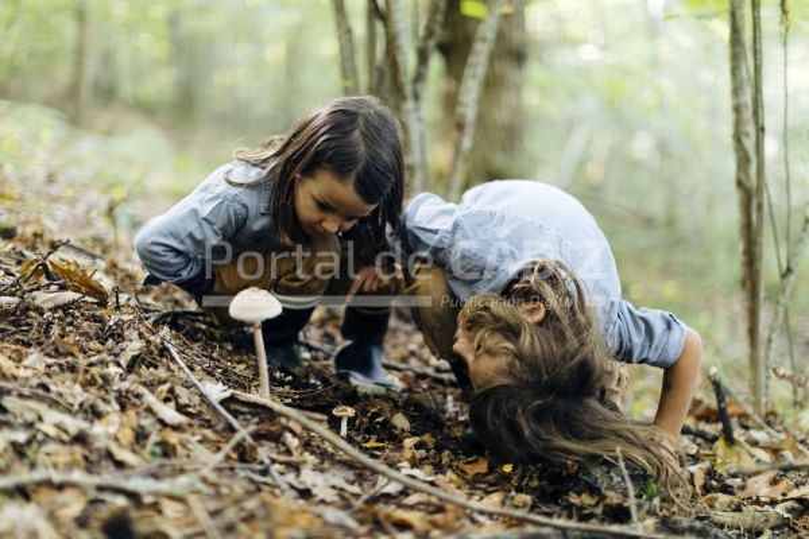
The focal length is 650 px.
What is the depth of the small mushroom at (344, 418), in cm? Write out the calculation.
Opposite edges: (343, 404), (343, 437)
Physical span ≈ 13.9 cm
Span in pixels = 437 - 404 = 33 px
Distance = focal length * physical span / span in pixels = 650 * 13.9 / 33 = 273.8 cm
